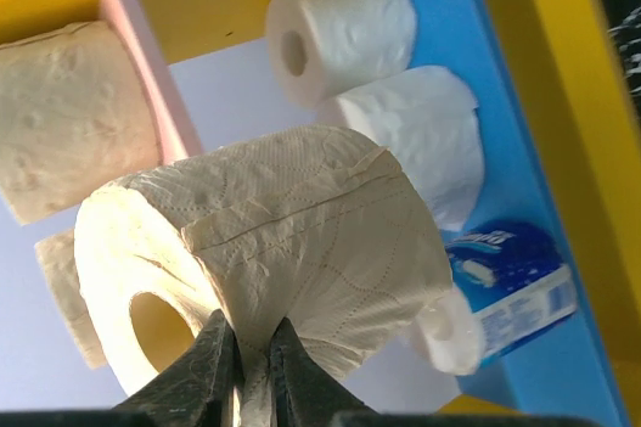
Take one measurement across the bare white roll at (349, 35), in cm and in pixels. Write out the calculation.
Physical span ≈ 13.6 cm
Edge pixels: (271, 55), (416, 19)
Span in the image = sqrt((416 - 271)^2 + (55 - 19)^2) = 149 px
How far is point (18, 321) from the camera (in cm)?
65.1
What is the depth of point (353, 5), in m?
0.400
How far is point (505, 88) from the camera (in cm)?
37.8
